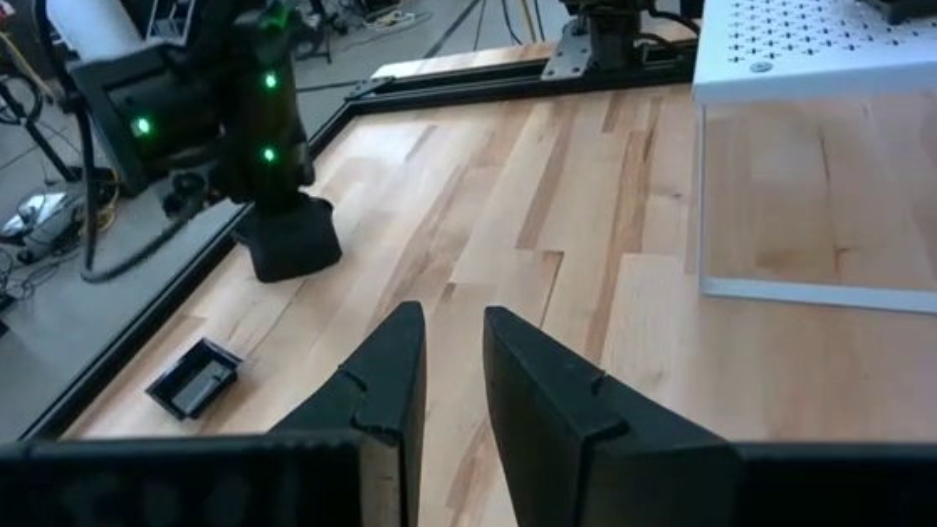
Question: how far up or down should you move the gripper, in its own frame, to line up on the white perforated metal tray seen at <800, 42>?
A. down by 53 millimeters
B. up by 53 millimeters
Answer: B.

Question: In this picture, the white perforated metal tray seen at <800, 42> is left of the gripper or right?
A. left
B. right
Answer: B.

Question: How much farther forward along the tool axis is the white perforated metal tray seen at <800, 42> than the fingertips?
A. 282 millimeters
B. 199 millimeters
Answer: B.

